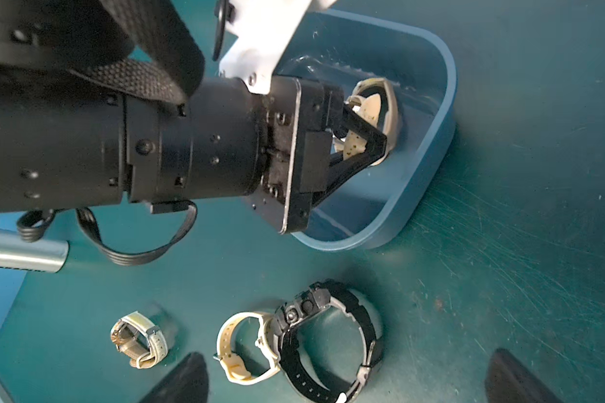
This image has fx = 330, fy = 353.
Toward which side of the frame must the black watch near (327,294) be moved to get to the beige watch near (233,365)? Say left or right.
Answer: left
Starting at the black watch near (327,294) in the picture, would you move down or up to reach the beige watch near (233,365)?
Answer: down
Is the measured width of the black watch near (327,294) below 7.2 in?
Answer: Yes
